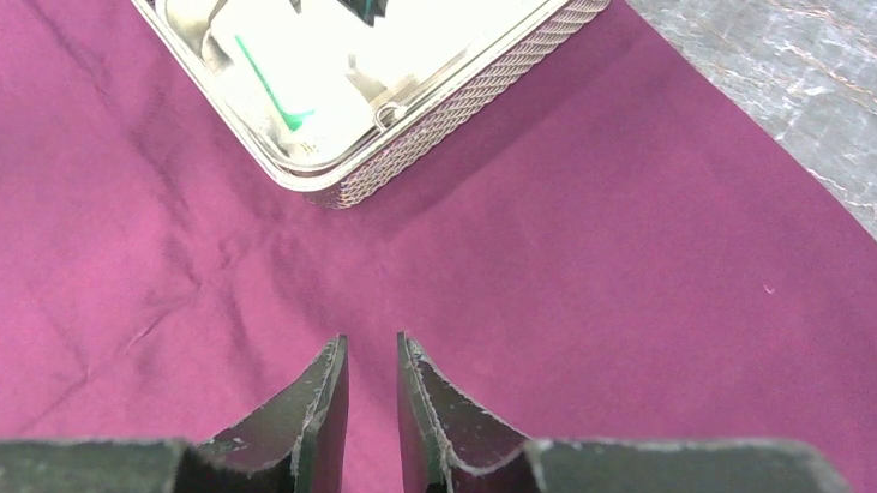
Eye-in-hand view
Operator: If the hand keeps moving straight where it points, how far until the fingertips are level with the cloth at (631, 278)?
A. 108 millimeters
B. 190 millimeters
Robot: A. 108 millimeters
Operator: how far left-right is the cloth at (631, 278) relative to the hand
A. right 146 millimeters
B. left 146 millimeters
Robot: A. right 146 millimeters
